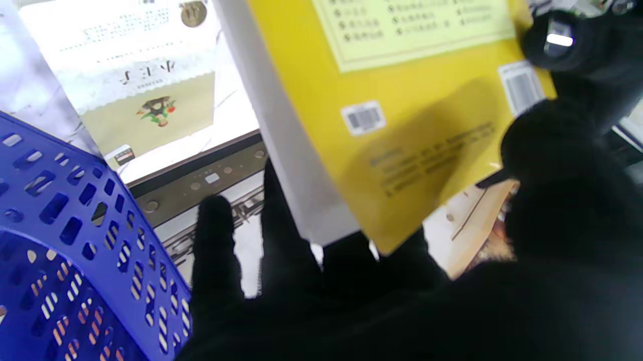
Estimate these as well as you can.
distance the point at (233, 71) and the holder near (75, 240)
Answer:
23.9 centimetres
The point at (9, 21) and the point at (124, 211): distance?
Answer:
16.9 centimetres
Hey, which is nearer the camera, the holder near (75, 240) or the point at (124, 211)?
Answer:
The holder near (75, 240)
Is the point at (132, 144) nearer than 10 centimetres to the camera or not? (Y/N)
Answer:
N
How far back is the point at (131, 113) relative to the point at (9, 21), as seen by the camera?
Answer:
11.5 centimetres
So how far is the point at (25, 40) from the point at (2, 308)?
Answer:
19.7 centimetres
